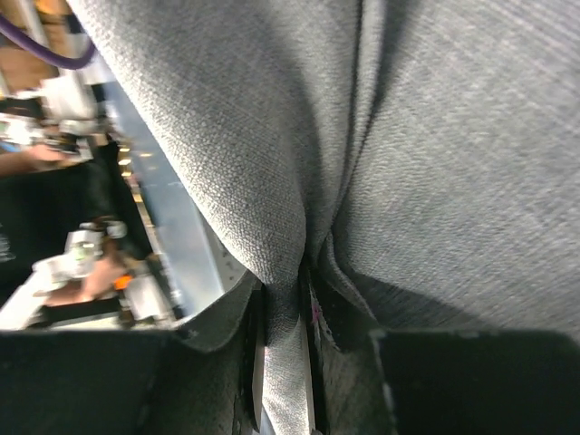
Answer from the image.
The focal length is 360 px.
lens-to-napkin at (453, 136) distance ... 7.5 centimeters.
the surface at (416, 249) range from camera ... 9.8 centimeters.
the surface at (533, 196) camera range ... 6.6 centimeters.
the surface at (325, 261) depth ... 12.8 centimeters.
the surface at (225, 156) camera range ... 9.4 centimeters.
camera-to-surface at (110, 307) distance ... 86.6 centimeters.
